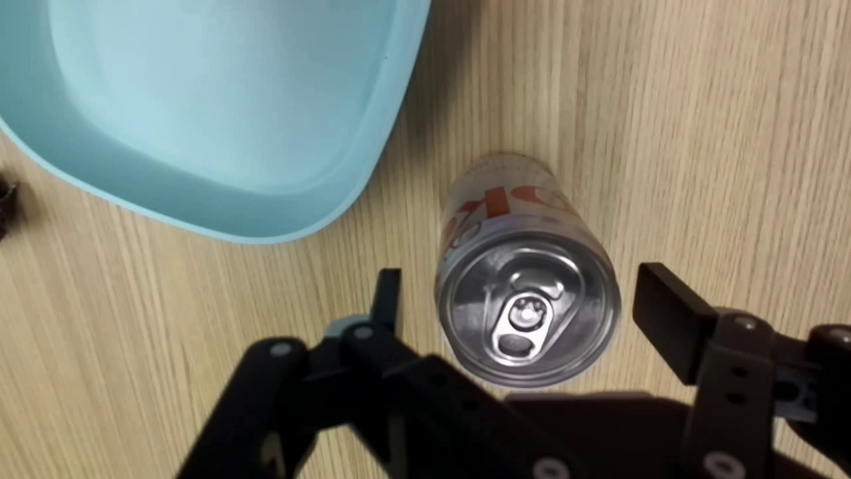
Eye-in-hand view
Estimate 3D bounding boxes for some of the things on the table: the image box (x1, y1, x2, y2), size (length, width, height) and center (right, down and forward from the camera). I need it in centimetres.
- silver soda can: [435, 154, 621, 389]; [5.8, 5.2, 10.3]; [3.5, 0.1, 19.3] cm

